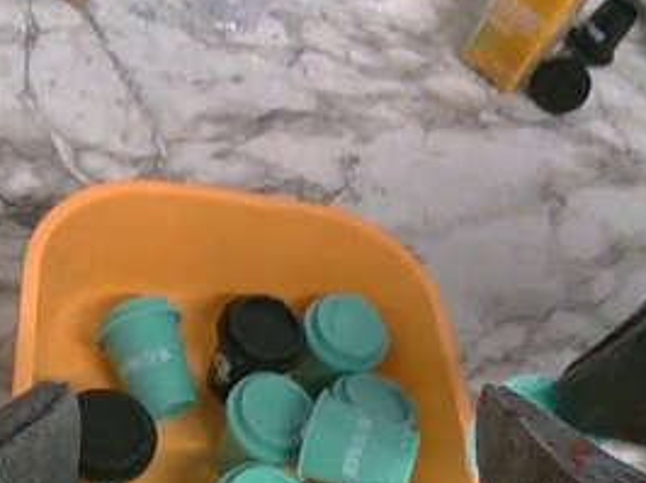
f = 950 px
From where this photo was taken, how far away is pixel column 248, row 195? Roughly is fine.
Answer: Approx. 38 centimeters.
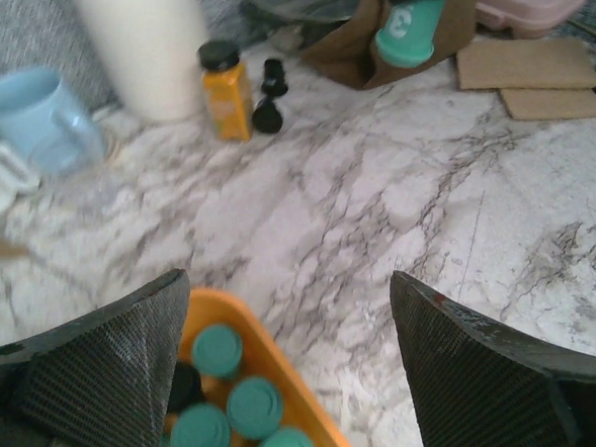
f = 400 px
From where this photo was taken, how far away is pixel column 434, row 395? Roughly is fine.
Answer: Approx. 10 centimeters.
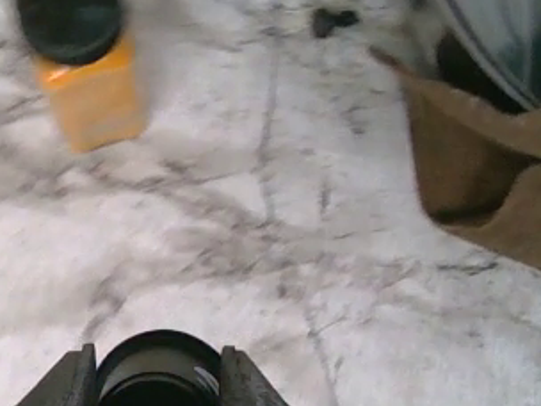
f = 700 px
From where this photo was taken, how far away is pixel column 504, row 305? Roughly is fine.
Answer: Approx. 37 centimeters.
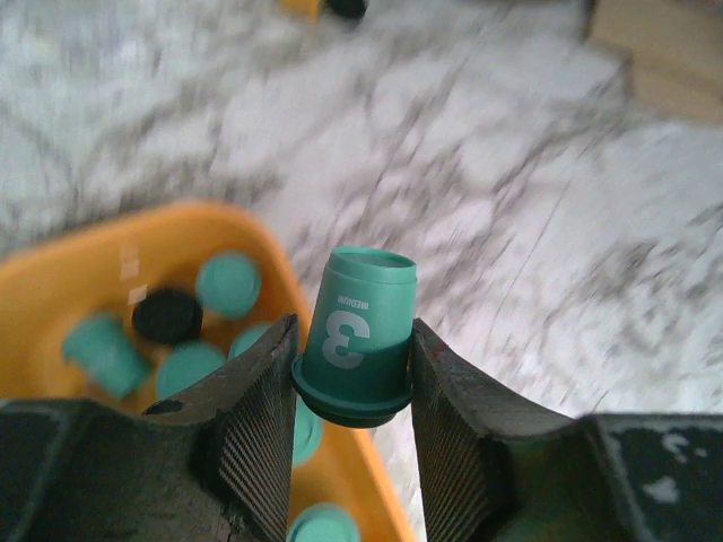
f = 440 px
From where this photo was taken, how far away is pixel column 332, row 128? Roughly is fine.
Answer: Approx. 35 centimeters.
